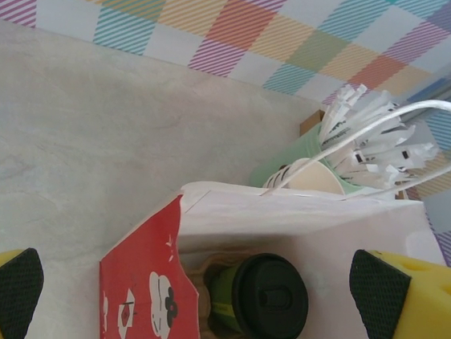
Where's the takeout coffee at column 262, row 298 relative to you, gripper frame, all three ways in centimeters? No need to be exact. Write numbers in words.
Seven centimetres right; twenty centimetres down; fifteen centimetres forward
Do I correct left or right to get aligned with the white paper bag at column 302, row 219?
Right
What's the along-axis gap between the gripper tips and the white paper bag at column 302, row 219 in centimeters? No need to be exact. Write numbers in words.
Sixteen centimetres
